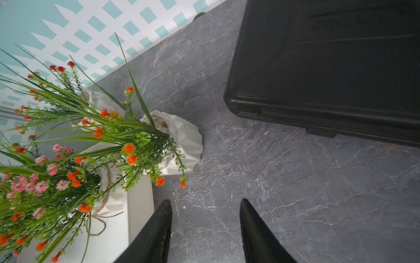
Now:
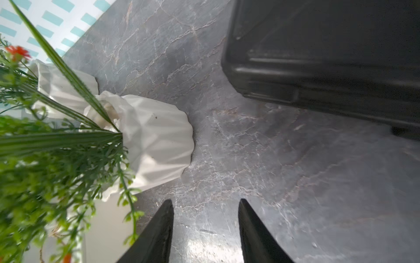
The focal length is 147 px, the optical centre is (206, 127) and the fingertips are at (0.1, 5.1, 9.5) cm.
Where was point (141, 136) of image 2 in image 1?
[178, 135]
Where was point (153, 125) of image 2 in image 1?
[183, 130]
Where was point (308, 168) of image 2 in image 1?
[272, 155]
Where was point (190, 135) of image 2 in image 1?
[201, 141]
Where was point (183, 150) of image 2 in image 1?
[198, 148]
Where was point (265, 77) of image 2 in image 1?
[245, 104]
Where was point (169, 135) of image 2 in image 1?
[191, 137]
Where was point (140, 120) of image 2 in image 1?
[177, 126]
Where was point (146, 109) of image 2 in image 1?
[178, 121]
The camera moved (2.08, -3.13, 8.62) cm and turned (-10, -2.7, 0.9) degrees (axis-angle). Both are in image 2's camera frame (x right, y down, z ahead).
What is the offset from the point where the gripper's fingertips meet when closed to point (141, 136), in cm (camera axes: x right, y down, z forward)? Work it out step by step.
In image 1: (178, 135)
Lens distortion: small
With the camera's turn undone = (178, 135) rotated by (10, 2.7, -0.9) degrees = (185, 110)
Parallax in x = 185 - 141 = 44 px
Pixels from centre = 185 - 206 = -21 px
Depth = (focal length * move right - pixels from centre * move ahead) / parallax = (147 * 2.08 - (-21) * 8.62) / 44 = (305.76 - (-181.02)) / 44 = 486.78 / 44 = 11.1 cm
Right of the camera = (x - centre x) * depth / focal length = (141 - 206) * 11.1 / 147 = -4.9 cm
Down from the camera = (y - centre y) * depth / focal length = (136 - 127) * 11.1 / 147 = 0.7 cm
From the fingertips = (right, down, depth) - fingertips = (-4.9, 0.7, 11.1) - (0.1, 5.1, 9.5) = (-5.0, -4.4, 1.6) cm
Between the fingers? no
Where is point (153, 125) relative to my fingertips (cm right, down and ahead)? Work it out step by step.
In image 1: (183, 130)
Lens distortion: small
With the camera's turn undone = (183, 130) rotated by (10, 2.7, -0.9) degrees = (190, 105)
Parallax in x = 190 - 153 = 37 px
Pixels from centre = 190 - 206 = -16 px
Depth = (focal length * move right - pixels from centre * move ahead) / parallax = (147 * 2.08 - (-16) * 8.62) / 37 = (305.76 - (-137.92)) / 37 = 443.68 / 37 = 12.0 cm
Right of the camera = (x - centre x) * depth / focal length = (153 - 206) * 12.0 / 147 = -4.3 cm
Down from the camera = (y - centre y) * depth / focal length = (125 - 127) * 12.0 / 147 = -0.2 cm
From the fingertips = (right, down, depth) - fingertips = (-4.3, -0.2, 12.0) - (0.1, 5.1, 9.5) = (-4.4, -5.3, 2.5) cm
Between the fingers? no
